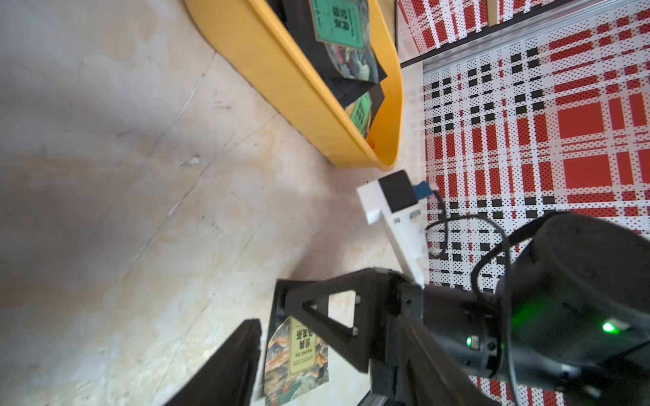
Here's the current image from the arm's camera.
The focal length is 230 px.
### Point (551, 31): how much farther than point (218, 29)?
About 16.8 inches.

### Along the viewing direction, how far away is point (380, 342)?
About 6.4 inches.

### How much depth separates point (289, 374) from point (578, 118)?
About 12.9 inches.

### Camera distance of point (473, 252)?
About 24.9 inches.

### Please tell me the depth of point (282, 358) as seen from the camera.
About 7.8 inches.

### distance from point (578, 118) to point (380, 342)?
About 28.1 inches.

